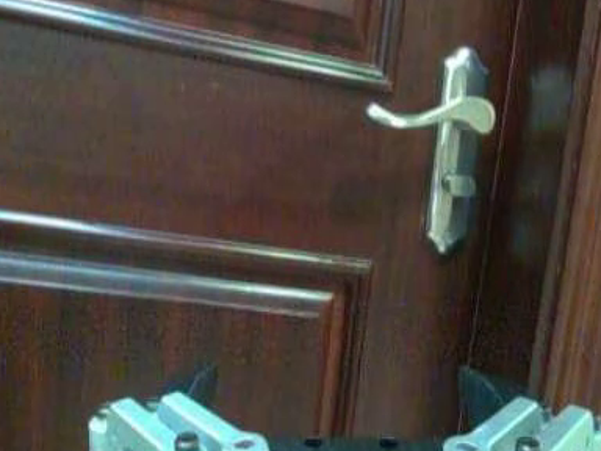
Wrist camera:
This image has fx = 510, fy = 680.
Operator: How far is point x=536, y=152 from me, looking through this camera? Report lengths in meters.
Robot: About 0.425 m.
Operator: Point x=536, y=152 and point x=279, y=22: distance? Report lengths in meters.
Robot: About 0.233 m.
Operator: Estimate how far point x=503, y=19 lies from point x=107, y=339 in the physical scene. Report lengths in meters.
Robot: About 0.413 m.
